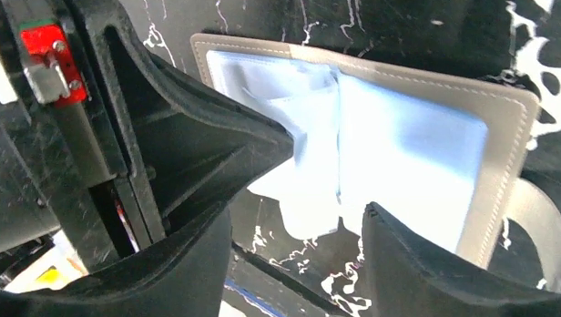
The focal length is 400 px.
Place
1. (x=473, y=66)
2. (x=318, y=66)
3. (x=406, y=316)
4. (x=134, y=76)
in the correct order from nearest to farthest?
(x=406, y=316), (x=134, y=76), (x=473, y=66), (x=318, y=66)

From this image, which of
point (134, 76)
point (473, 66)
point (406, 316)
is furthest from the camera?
point (473, 66)

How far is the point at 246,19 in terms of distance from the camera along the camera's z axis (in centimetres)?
18.1

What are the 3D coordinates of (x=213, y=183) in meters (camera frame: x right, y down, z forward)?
(-0.028, 0.010, 0.167)

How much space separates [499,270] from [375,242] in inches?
4.71

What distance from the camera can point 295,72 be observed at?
0.175 metres

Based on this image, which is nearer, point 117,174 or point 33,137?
point 33,137

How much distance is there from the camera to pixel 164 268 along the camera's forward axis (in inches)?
3.33

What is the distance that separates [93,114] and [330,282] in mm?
235

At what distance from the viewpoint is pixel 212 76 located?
21.4 centimetres

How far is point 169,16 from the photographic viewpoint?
0.208 metres

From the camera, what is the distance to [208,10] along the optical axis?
0.626 feet

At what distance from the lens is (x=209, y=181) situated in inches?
6.45

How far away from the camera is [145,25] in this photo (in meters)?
0.224

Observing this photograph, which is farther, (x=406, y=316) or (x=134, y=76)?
(x=134, y=76)

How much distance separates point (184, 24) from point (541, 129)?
0.558 ft

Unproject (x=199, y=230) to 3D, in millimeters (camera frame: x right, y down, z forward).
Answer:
(-22, 20, 110)

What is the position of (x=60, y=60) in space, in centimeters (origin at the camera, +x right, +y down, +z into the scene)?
(-5.1, -2.3, 9.3)

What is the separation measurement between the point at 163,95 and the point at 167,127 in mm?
21

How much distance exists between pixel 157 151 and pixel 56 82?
0.054 m

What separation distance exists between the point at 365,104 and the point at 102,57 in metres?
0.105

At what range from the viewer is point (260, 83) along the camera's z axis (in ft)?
0.623

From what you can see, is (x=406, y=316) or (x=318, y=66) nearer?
(x=406, y=316)
